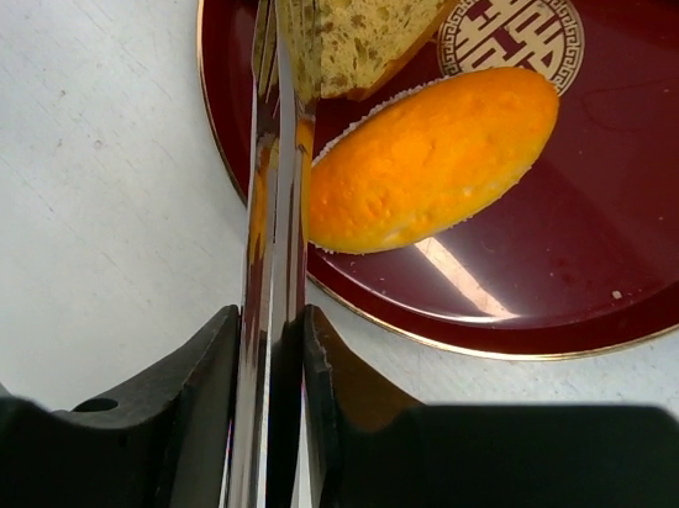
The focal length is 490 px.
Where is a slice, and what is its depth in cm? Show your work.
Location: (433, 155)
Edge pixels: (398, 97), (460, 220)
Size in pixels = √((460 − 398)² + (220 − 97)²) = 138 px
Real size ≈ 5.7 cm
Depth = focal length × real size ÷ size in pixels = 490 × 5.7 ÷ 138 = 20.2 cm
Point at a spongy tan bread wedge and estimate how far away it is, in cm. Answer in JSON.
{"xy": [382, 10], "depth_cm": 17.7}
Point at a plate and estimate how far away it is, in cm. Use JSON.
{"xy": [568, 269], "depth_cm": 23.6}
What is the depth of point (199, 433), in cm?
8.8
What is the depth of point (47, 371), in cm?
26.6
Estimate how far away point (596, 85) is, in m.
0.23
